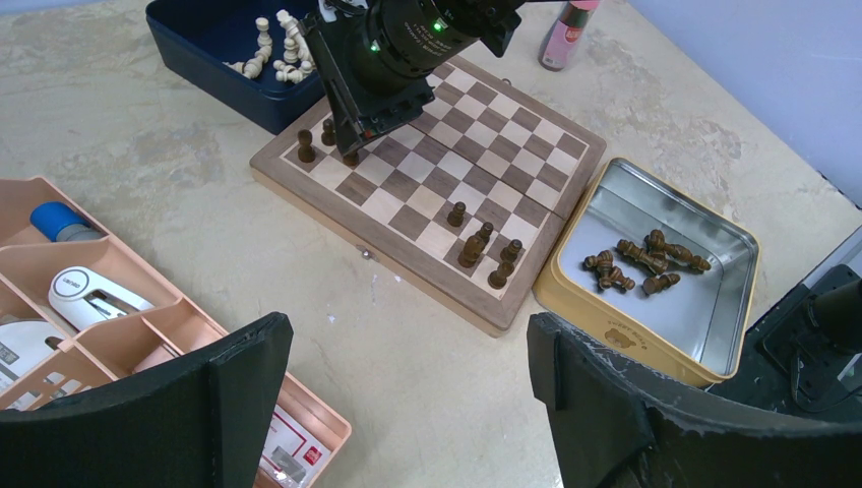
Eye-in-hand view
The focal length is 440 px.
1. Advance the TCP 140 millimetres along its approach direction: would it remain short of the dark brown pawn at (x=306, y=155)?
yes
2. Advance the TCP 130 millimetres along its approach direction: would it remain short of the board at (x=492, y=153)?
yes
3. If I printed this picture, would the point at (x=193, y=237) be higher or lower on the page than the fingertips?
higher
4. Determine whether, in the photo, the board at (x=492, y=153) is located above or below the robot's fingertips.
above
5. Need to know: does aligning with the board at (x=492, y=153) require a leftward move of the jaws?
no
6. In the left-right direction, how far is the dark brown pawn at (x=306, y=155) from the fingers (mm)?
117 to the left
